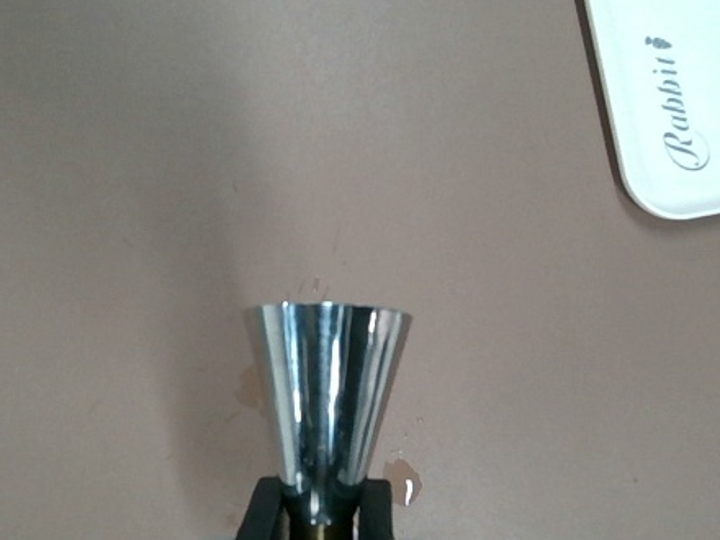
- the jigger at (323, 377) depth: 0.136 metres.
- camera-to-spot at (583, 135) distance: 0.389 metres.
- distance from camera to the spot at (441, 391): 0.369 metres.
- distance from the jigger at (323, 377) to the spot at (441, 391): 0.245 metres.
